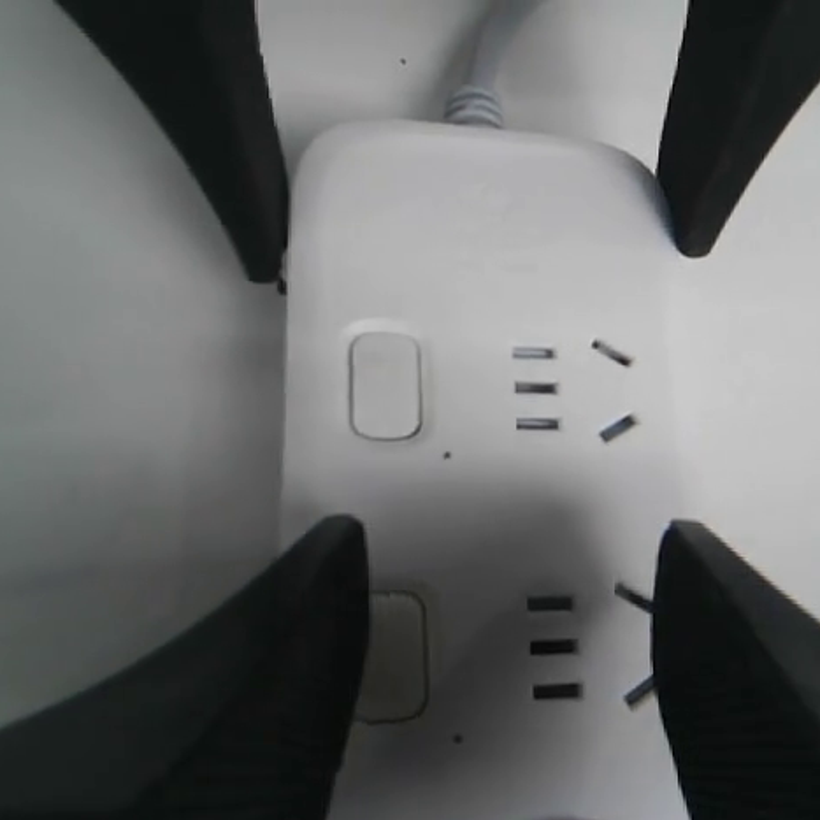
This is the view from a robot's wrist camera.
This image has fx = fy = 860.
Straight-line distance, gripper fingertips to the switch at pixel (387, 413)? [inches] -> 1.6 inches
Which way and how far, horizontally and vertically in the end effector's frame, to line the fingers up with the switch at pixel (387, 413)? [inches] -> left by 0.8 inches; up by 0.8 inches
